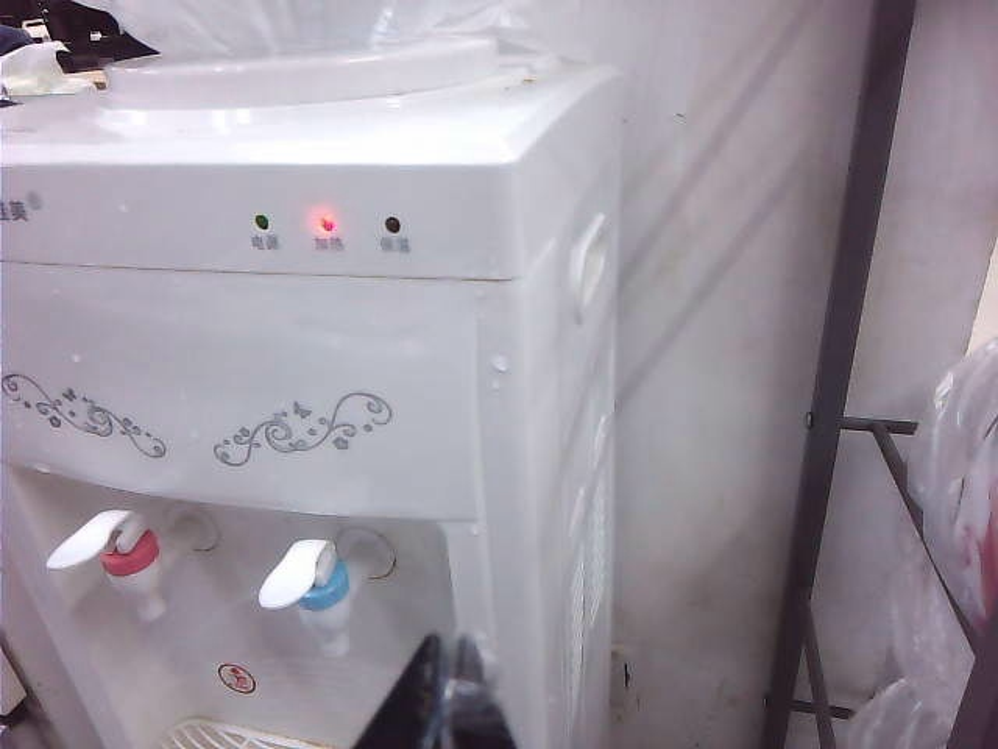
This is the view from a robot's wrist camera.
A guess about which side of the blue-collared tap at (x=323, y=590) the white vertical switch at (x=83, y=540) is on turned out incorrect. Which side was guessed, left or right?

Right.

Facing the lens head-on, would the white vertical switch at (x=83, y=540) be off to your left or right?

Right.

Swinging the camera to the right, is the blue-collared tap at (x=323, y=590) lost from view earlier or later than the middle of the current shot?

Earlier.

